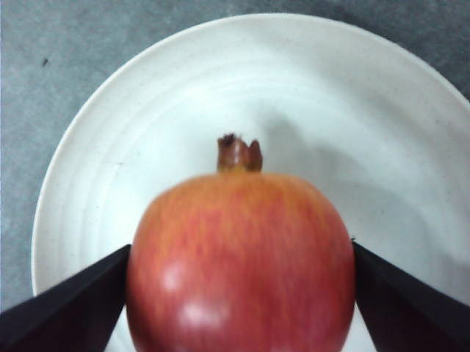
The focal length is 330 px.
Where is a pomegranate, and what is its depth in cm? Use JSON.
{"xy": [240, 267], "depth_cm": 8.3}
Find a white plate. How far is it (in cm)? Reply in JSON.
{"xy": [346, 113], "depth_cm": 14.6}
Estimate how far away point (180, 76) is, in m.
0.152
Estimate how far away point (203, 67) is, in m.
0.150
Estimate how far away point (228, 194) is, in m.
0.095
